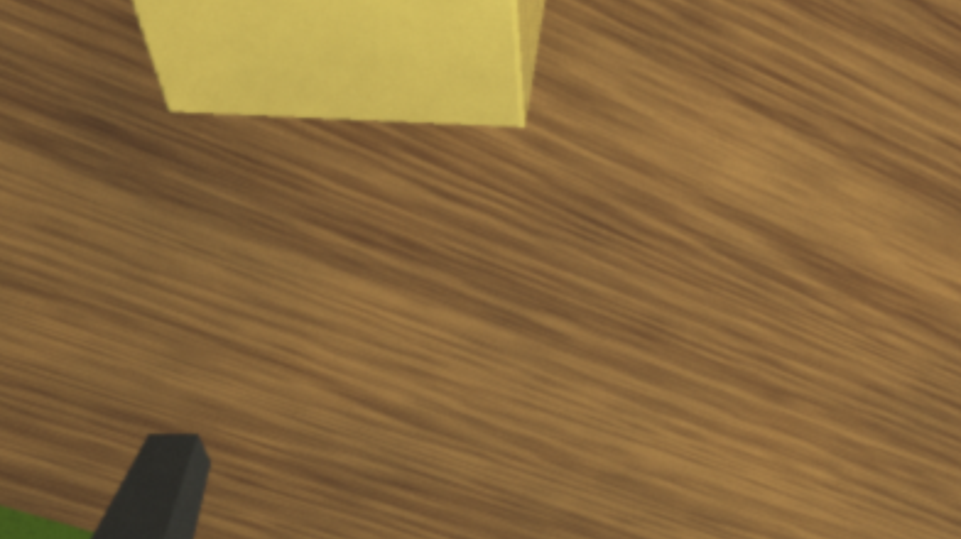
How far apart sideways are the gripper tips and the spot at x=310, y=390, and in what direction? Measure in inches.
Answer:
3.5 inches to the left
Would the gripper still be short of the spot at x=310, y=390 after advancing 8 inches in the direction it points?
Answer:
no
